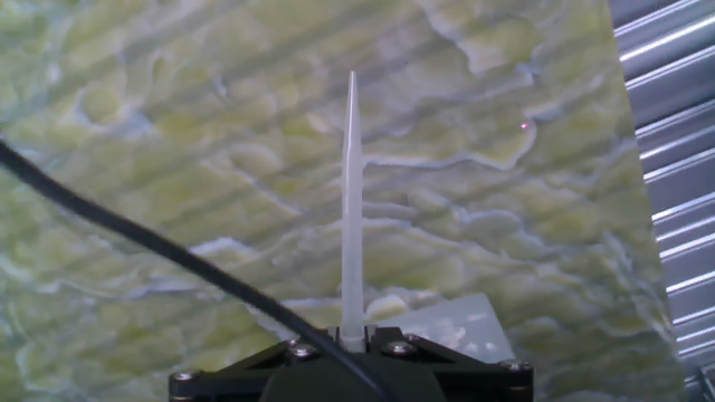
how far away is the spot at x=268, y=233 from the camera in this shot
40.1 cm
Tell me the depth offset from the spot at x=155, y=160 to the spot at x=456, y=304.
6.0 cm
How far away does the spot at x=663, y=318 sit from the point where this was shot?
45.1 cm
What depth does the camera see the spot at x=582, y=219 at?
40.1 cm
